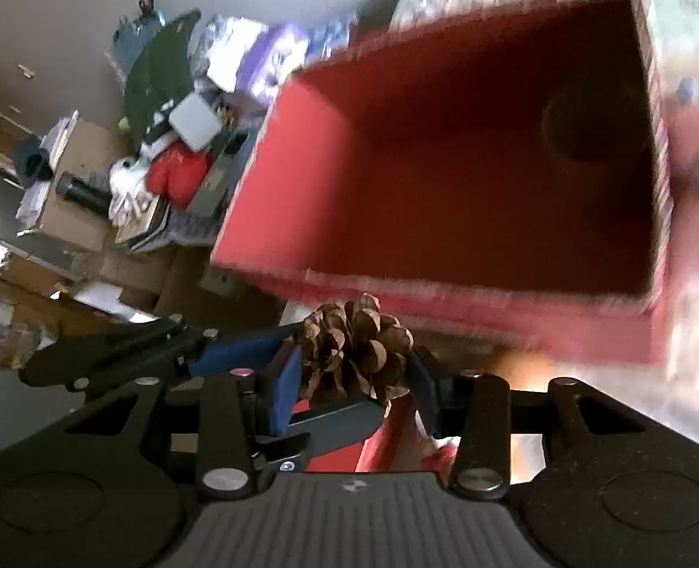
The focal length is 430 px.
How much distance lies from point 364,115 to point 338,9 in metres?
0.486

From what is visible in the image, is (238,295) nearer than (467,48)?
No

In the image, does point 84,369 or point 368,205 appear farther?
point 368,205

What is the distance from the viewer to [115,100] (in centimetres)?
128.5

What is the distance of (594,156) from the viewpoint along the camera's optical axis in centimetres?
26.5

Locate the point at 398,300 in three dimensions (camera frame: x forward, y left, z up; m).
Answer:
(0.223, -0.025, -0.009)

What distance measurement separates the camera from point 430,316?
0.258m

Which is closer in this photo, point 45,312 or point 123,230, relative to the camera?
point 123,230

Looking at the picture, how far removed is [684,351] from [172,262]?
1.344m

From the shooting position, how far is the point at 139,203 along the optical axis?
811 mm

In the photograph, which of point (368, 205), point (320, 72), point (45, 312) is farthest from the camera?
point (45, 312)

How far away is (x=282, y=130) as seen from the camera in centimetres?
35.9

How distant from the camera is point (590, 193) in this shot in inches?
10.20

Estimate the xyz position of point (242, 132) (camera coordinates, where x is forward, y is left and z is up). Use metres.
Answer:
(0.671, 0.178, 0.249)

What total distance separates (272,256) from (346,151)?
13.7 centimetres

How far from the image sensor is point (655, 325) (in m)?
0.154

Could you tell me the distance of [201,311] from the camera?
4.694 ft

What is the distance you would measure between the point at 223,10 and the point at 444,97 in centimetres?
72.2

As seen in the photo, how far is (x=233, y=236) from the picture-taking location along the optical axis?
33.5 cm

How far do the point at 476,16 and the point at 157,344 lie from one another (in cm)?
27.4

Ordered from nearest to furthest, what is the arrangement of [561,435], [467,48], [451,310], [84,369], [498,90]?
[561,435], [84,369], [451,310], [467,48], [498,90]

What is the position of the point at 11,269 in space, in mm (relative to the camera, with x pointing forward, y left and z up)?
(2961, 2967, 51)

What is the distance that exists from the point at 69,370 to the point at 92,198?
3.189 ft
